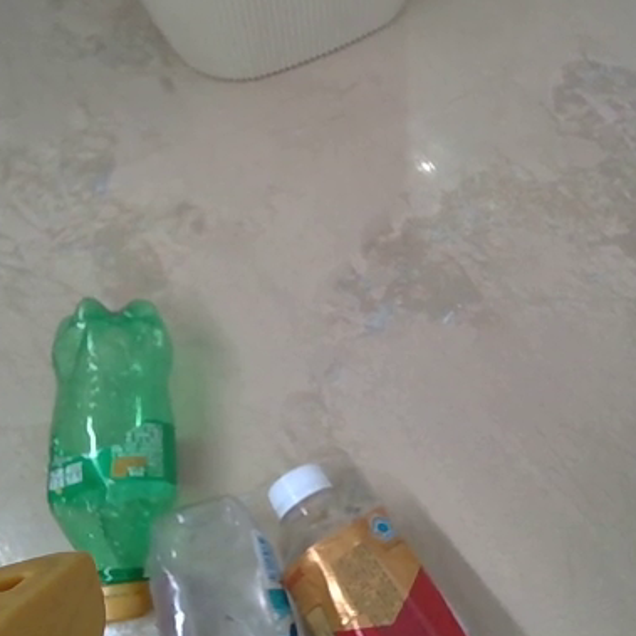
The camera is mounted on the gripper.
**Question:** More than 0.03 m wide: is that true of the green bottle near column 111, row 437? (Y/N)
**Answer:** Y.

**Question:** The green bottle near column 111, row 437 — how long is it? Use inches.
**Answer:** 6.0

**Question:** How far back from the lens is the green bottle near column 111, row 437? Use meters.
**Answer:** 0.320

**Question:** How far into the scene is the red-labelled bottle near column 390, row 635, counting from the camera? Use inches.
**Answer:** 10.8

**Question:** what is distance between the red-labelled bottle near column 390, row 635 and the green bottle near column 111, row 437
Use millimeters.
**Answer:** 161

